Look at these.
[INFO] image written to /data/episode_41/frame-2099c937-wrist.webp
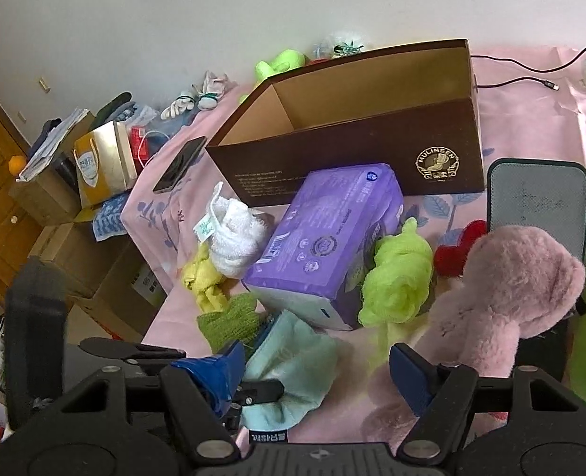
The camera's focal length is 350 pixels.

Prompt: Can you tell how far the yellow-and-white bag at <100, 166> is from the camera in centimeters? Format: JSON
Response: {"result_cm": 84}

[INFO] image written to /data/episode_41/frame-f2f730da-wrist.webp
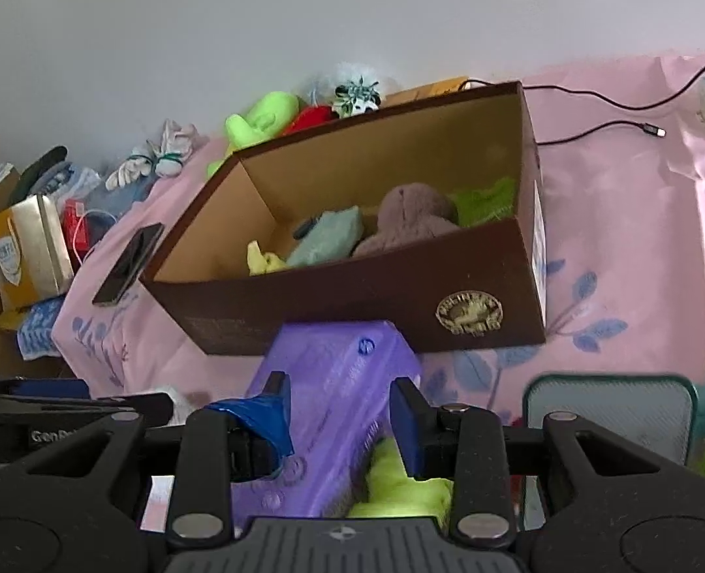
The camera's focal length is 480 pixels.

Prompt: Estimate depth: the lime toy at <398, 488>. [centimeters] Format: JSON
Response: {"result_cm": 24}

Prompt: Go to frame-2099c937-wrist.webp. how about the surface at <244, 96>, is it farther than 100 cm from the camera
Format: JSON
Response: {"result": false}

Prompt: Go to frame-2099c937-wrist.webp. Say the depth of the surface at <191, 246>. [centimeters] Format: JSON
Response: {"result_cm": 58}

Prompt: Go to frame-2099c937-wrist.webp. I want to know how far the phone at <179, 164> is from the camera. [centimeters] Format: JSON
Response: {"result_cm": 77}

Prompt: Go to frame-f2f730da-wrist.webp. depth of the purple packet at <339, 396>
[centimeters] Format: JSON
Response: {"result_cm": 28}

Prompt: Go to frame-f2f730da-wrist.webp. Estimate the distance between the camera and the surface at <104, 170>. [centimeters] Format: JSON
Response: {"result_cm": 115}

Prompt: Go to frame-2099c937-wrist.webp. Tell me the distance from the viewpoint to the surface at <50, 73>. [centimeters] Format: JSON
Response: {"result_cm": 125}

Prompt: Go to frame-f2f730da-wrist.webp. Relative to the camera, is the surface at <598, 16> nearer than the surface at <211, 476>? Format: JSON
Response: {"result": false}

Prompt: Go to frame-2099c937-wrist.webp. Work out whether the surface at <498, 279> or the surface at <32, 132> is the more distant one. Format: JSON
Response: {"result": "surface at <32, 132>"}

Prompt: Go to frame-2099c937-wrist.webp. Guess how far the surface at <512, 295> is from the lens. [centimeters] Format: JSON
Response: {"result_cm": 14}

